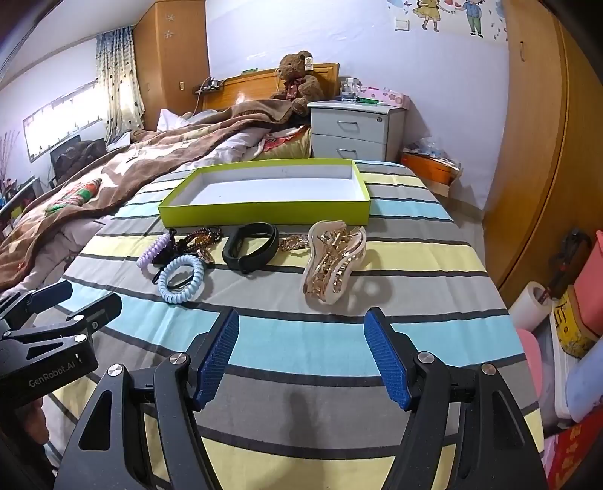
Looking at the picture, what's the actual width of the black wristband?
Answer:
approximately 2.3 inches
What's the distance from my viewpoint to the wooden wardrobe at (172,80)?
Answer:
approximately 58.0 inches
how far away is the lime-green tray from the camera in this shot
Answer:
approximately 13.5 inches
